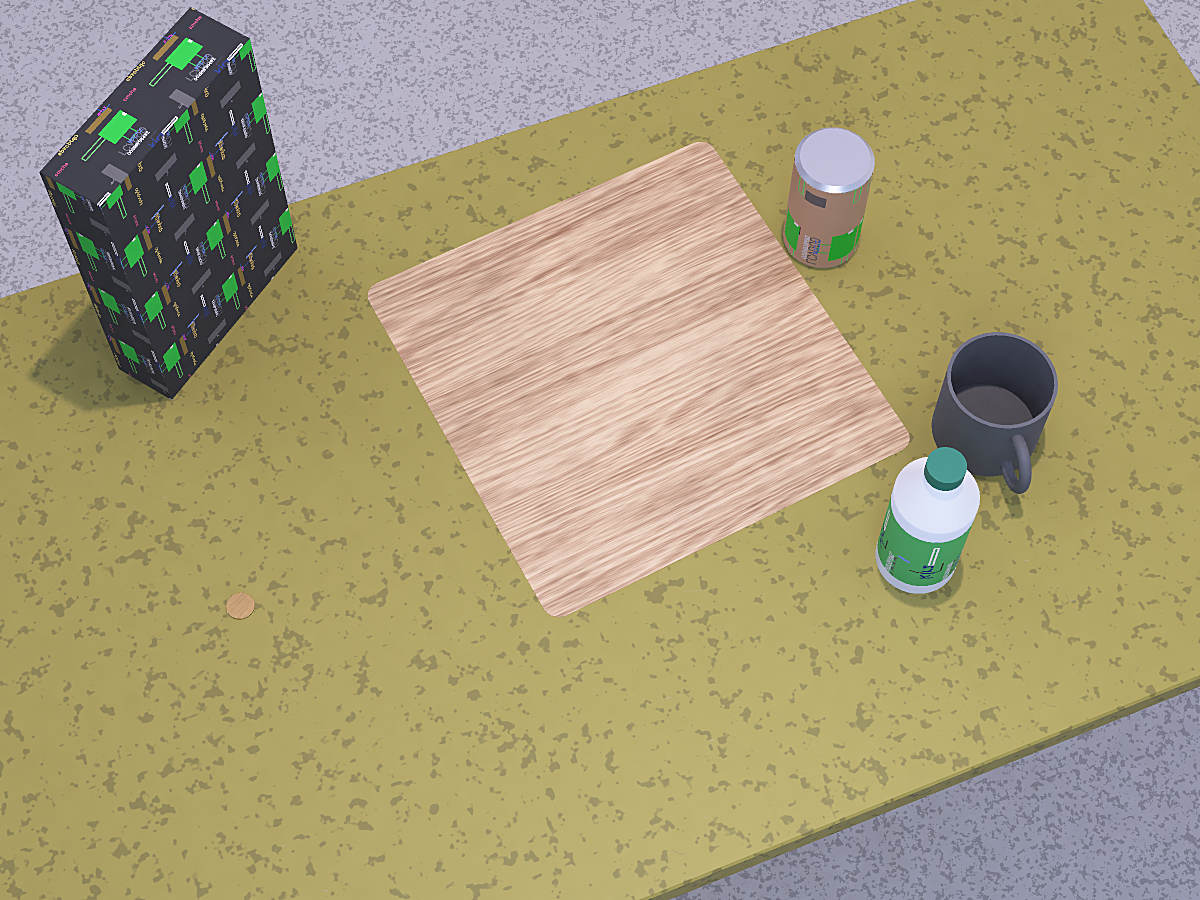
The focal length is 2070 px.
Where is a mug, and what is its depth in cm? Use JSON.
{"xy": [996, 395], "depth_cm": 173.6}
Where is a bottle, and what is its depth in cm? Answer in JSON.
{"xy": [927, 522], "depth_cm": 155.3}
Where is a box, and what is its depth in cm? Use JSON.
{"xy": [175, 202], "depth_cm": 157.3}
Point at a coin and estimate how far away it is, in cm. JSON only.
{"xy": [240, 606], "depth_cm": 164.7}
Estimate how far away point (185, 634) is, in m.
1.64
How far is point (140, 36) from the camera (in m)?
2.83
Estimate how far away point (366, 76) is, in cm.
280.6
